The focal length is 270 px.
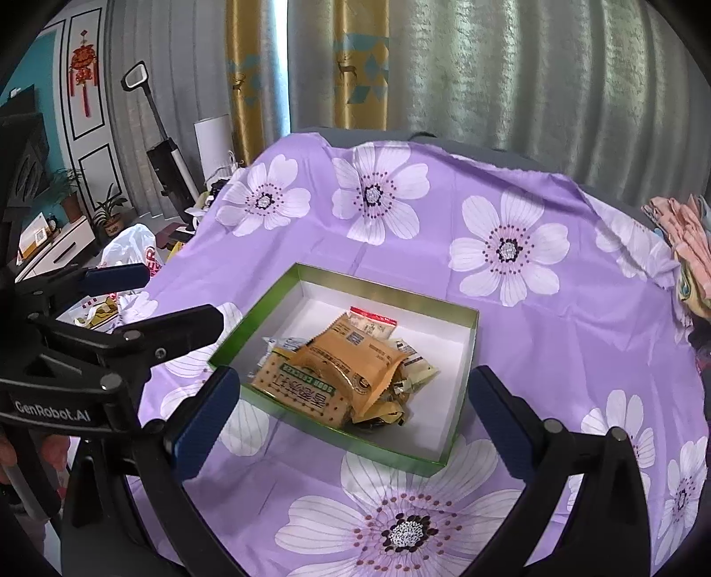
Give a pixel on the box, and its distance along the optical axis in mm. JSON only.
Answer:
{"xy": [387, 289], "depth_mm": 357}

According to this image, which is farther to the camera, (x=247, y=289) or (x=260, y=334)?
(x=247, y=289)

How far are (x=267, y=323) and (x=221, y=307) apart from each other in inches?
4.16

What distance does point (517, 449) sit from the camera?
0.212 ft

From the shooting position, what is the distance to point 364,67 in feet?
2.328

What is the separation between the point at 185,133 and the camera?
1.113 metres

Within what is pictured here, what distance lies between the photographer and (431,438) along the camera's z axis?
26.7 cm

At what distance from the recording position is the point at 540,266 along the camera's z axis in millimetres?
430

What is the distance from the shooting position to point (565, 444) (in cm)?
5.2

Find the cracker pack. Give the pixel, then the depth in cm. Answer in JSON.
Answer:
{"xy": [302, 391], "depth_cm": 25.0}

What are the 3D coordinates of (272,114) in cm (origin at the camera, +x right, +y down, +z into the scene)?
(-33.8, -70.2, 89.1)

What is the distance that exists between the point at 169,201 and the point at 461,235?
6.316 feet

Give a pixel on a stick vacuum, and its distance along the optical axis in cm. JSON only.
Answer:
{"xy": [165, 147], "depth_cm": 93.5}

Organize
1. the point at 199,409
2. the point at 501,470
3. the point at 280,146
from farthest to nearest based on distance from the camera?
the point at 280,146 > the point at 501,470 > the point at 199,409

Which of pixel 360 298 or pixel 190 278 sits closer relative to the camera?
pixel 360 298

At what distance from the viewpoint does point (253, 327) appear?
1.116 feet

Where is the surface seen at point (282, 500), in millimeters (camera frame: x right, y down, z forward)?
(-77, 219, 212)

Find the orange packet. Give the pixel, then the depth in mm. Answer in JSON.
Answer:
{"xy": [351, 355], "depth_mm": 243}

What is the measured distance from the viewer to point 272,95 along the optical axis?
2.746 feet

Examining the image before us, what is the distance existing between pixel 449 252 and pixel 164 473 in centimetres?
53.9

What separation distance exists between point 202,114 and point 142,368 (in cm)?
149.4
